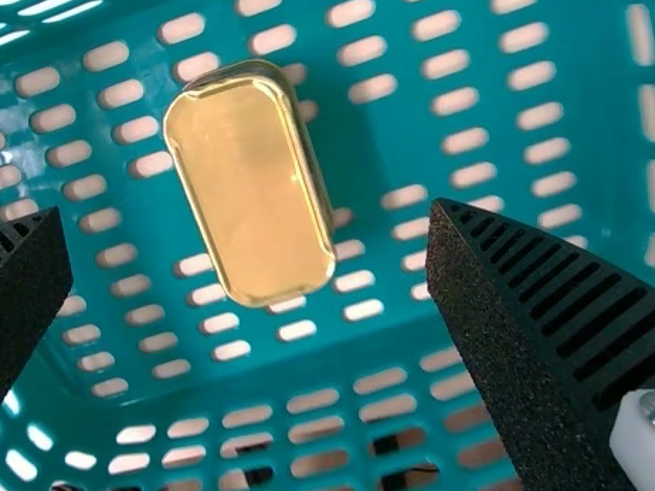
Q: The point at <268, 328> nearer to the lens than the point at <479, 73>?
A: no
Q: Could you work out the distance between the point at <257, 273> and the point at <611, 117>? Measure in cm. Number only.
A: 16.6
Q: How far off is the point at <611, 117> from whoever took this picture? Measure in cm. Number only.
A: 24.3
